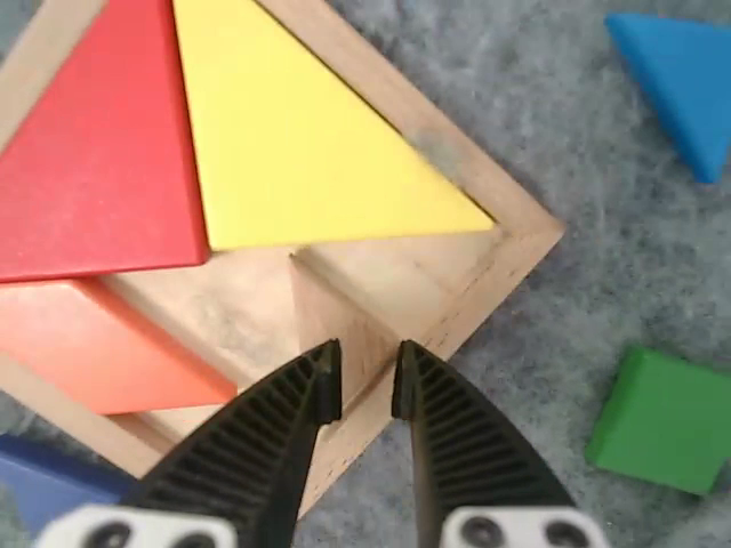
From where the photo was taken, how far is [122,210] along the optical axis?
125 mm

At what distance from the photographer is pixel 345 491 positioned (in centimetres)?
15.4

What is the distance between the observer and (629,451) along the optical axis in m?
0.142

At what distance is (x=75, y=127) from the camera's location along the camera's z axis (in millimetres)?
121

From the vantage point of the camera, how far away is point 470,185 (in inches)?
4.99

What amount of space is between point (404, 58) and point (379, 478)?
0.381ft

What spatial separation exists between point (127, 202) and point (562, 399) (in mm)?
127

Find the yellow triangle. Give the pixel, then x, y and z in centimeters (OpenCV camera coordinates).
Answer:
(310, 148), at (-1.2, -2.8, 12.3)

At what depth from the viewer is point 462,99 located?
130 mm

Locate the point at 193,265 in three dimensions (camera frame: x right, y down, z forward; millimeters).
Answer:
(-41, -1, 127)

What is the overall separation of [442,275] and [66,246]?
94 mm

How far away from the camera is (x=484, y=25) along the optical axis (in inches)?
4.97

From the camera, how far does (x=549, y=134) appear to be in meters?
0.132

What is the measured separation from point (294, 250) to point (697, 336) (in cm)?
11.4

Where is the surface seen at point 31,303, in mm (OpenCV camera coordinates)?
(-83, 9, 131)
